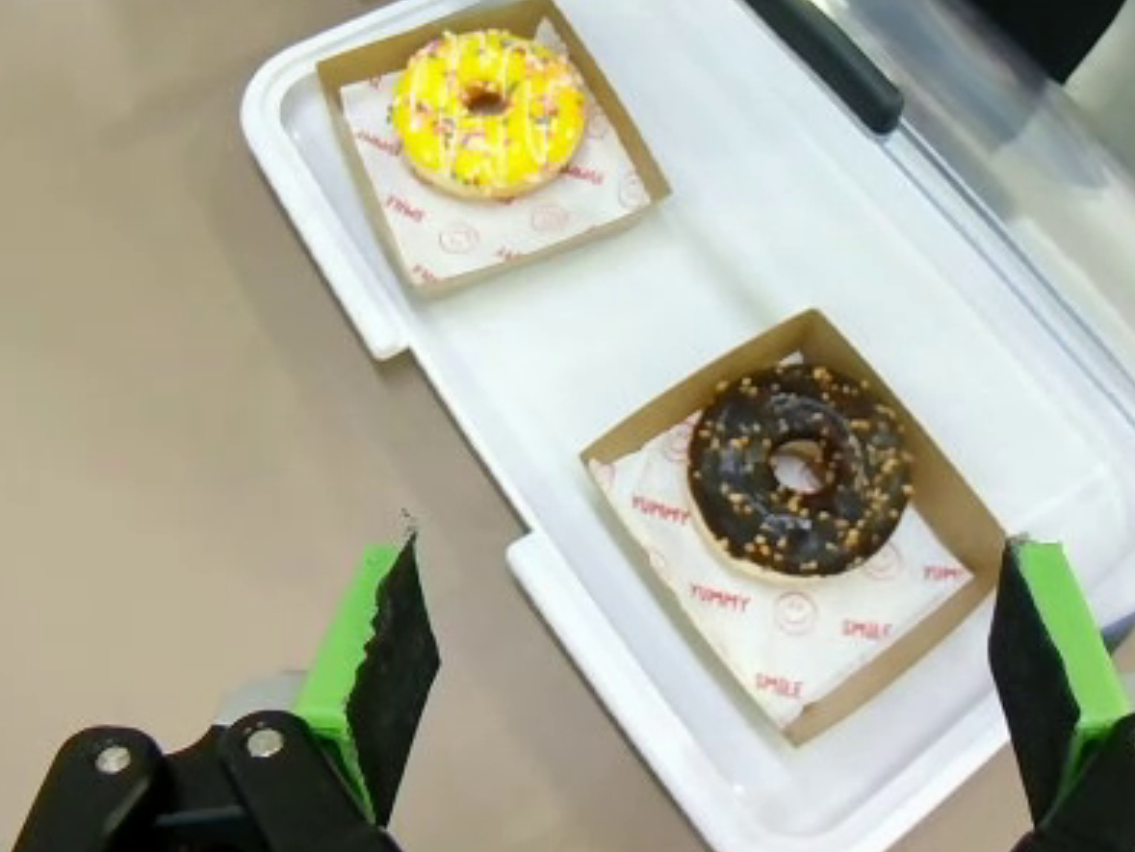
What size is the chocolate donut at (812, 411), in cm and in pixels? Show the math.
Actual span ~ 8.8 cm
Endpoints: (789, 365), (808, 572)
Span in pixels = sqrt((808 - 789)**2 + (572 - 365)**2) = 208 px
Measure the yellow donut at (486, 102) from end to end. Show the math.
Actual span ~ 9.3 cm
Endpoints: (394, 114), (584, 114)
Span in pixels = 584 - 394 = 190 px
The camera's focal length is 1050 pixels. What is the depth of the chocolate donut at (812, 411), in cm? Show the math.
Distance = focal length * actual span / span in pixels = 1050 * 8.8 / 208 = 44.4 cm
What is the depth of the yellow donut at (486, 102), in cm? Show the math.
Distance = focal length * actual span / span in pixels = 1050 * 9.3 / 190 = 51.4 cm
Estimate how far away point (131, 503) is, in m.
0.40
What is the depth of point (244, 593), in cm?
39.1
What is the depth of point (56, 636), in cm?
36.5
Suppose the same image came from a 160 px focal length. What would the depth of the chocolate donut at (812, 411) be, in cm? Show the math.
Distance = focal length * actual span / span in pixels = 160 * 8.8 / 208 = 6.8 cm
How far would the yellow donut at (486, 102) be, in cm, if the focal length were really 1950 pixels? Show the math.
Distance = focal length * actual span / span in pixels = 1950 * 9.3 / 190 = 95.4 cm
